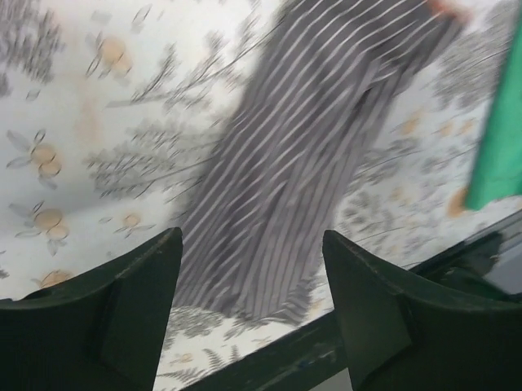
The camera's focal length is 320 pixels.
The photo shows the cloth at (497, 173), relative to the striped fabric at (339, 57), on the right.
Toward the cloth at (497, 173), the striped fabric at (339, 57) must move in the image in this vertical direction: down.
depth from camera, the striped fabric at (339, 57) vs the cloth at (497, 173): closer
